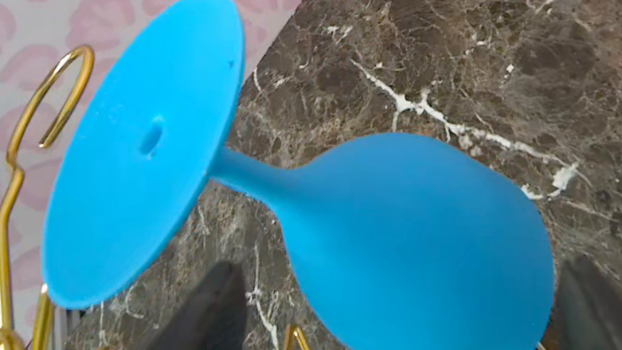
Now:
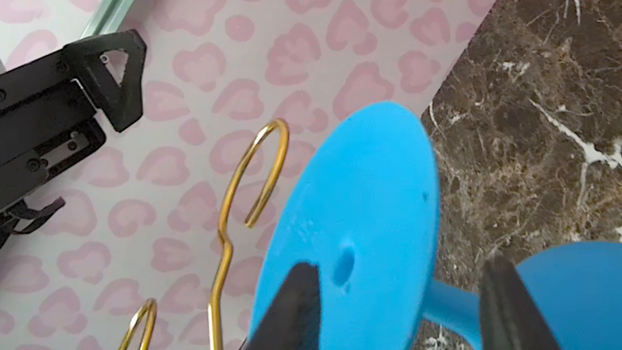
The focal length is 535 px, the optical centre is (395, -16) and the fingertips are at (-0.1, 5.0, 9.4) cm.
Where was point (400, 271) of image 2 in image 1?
[200, 130]
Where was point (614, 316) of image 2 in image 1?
[400, 180]
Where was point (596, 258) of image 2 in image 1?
[390, 142]
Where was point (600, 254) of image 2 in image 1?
[393, 142]
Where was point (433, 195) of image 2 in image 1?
[239, 63]
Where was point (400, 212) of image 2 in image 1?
[206, 82]
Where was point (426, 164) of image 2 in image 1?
[237, 41]
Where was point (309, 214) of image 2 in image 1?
[120, 98]
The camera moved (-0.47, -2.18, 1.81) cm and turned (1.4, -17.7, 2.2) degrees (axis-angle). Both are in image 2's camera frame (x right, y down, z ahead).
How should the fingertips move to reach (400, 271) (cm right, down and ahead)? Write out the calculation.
In image 1: (200, 130)
Lens distortion: small
Without the rotation = (200, 130) rotated by (-1.4, 17.7, -2.2) degrees = (378, 139)
Shift in y = 139 - 271 = -132 px
Pixels from centre = 139 - (-16) = 155 px
Depth = (focal length * move down - pixels from centre * move ahead) / shift = (535 * (-2.18) - 155 * 1.81) / (-132) = (-1166.3 - 280.55) / (-132) = -1446.85 / (-132) = 11.0 cm
Right of the camera: about 0.1 cm
Down from the camera: about 5.5 cm
From the fingertips = (right, down, depth) - fingertips = (0.1, 5.5, 11.0) - (-0.1, 5.0, 9.4) = (0.2, 0.5, 1.6) cm
Would closing now pinch that exact spot? maybe
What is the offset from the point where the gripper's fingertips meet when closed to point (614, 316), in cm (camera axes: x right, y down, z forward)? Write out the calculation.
In image 1: (400, 180)
Lens distortion: small
Without the rotation = (400, 180) rotated by (-1.4, 17.7, -2.2) degrees = (581, 203)
Shift in y = 203 - 316 = -113 px
Pixels from centre = 203 - (-16) = 219 px
Depth = (focal length * move down - pixels from centre * move ahead) / shift = (535 * (-2.18) - 219 * 1.81) / (-113) = (-1166.3 - 396.39) / (-113) = -1562.69 / (-113) = 13.8 cm
Right of the camera: about 5.7 cm
Down from the camera: about 8.0 cm
From the fingertips = (right, down, depth) - fingertips = (5.7, 8.0, 13.8) - (-0.1, 5.0, 9.4) = (5.8, 3.0, 4.4) cm
Would closing now pinch that exact spot? no
